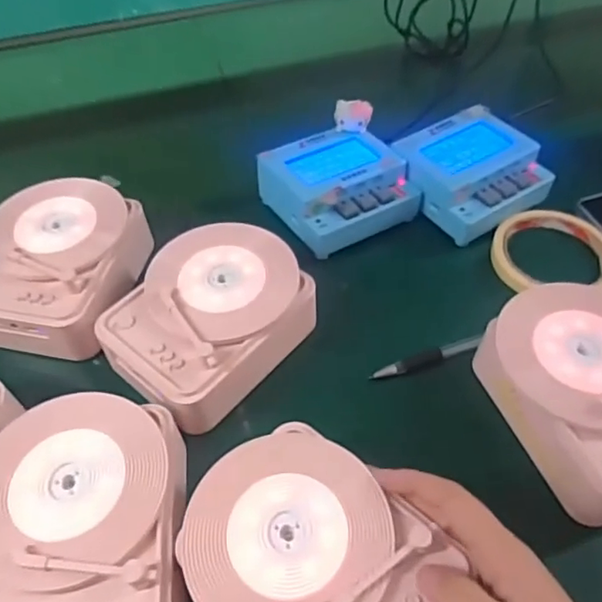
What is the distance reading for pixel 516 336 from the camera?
0.34 metres

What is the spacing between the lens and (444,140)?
471 mm

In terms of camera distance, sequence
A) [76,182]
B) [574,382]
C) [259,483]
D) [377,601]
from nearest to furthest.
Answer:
[377,601], [259,483], [574,382], [76,182]

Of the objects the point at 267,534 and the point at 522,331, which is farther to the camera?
the point at 522,331

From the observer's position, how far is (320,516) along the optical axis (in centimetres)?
27.9

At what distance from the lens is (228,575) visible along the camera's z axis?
261 millimetres

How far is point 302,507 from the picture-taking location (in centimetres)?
28.2

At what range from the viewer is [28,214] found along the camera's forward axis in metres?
0.41

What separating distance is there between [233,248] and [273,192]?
0.09 metres

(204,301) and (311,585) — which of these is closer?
(311,585)

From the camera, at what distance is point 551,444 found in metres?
0.32

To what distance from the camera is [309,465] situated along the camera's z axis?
295 millimetres

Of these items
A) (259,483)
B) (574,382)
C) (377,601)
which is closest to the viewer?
(377,601)

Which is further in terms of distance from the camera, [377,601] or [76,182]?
[76,182]

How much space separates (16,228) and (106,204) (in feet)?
0.21

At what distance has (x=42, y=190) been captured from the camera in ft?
1.43

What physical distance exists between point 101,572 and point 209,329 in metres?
0.14

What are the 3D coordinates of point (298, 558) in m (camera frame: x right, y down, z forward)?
(-0.001, 0.122, 0.266)

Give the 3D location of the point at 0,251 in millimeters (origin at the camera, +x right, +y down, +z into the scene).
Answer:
(-212, -35, 395)

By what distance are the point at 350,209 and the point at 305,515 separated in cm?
24.1

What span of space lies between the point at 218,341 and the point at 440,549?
16.9 cm

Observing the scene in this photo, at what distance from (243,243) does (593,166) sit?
1.334ft

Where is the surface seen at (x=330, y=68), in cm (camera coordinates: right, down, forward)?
(3.7, -28.6, 68.9)
